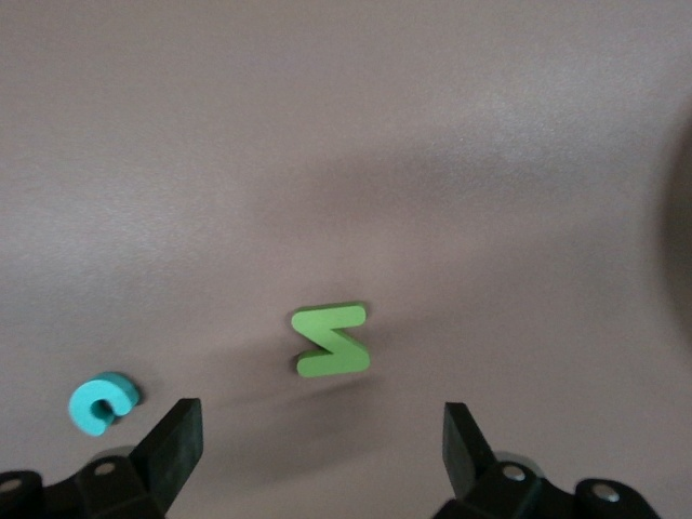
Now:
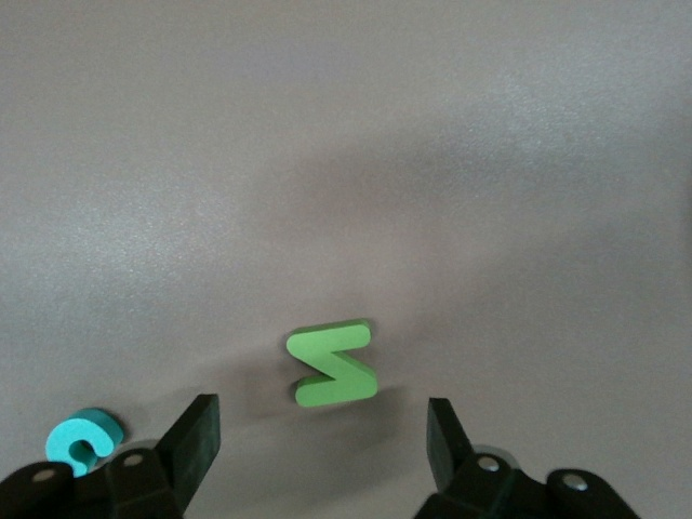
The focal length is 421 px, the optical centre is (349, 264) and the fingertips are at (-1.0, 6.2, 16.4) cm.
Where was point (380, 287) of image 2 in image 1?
[375, 273]
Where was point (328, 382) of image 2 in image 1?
[326, 356]
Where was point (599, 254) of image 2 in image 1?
[567, 253]
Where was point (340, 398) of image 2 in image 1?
[336, 370]
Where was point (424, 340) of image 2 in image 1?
[412, 321]
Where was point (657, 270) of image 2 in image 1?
[616, 270]
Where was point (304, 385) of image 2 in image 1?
[305, 358]
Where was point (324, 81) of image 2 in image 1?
[335, 89]
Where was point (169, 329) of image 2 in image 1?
[185, 303]
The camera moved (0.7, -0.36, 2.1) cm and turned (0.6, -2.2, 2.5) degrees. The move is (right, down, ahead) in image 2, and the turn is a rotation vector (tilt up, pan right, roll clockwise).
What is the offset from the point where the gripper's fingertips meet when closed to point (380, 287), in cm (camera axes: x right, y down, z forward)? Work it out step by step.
In image 1: (375, 273)
Lens distortion: small
With the camera's turn undone = (375, 273) rotated by (-0.6, 2.2, -2.5) degrees = (392, 276)
Shift in x = 392 - 380 = 12 px
Pixels from centre = 392 - 349 = 43 px
Depth = (focal length × move right - pixels from centre × move ahead) / shift = (421 × 0.7 - 43 × 2.1) / 12 = (294.7 - 90.3) / 12 = 204.4 / 12 = 17.0 cm
Right of the camera = (x - centre x) × depth / focal length = (380 - 349) × 17.0 / 421 = 1.3 cm
Down from the camera = (y - centre y) × depth / focal length = (287 - 264) × 17.0 / 421 = 0.9 cm
Offset = (right, down, depth) - fingertips = (1.3, 0.9, 17.0) - (-1.0, 6.2, 16.4) = (2.3, -5.3, 0.6) cm
Would the fingertips close on that exact spot? no
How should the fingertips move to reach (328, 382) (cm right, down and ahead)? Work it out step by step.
In image 1: (326, 356)
Lens distortion: small
With the camera's turn undone = (326, 356) rotated by (-0.6, 2.2, -2.5) degrees = (346, 361)
Shift in y = 361 - 382 = -21 px
Pixels from centre = 361 - 264 = 97 px
Depth = (focal length × move down - pixels from centre × move ahead) / shift = (421 × (-0.36) - 97 × 2.1) / (-21) = (-151.56 - 203.7) / (-21) = -355.26 / (-21) = 16.9 cm
Right of the camera = (x - centre x) × depth / focal length = (328 - 349) × 16.9 / 421 = -0.8 cm
Down from the camera = (y - centre y) × depth / focal length = (382 - 264) × 16.9 / 421 = 4.7 cm
Offset = (right, down, depth) - fingertips = (-0.8, 4.7, 16.9) - (-1.0, 6.2, 16.4) = (0.2, -1.5, 0.5) cm
Would the fingertips close on that exact spot? maybe
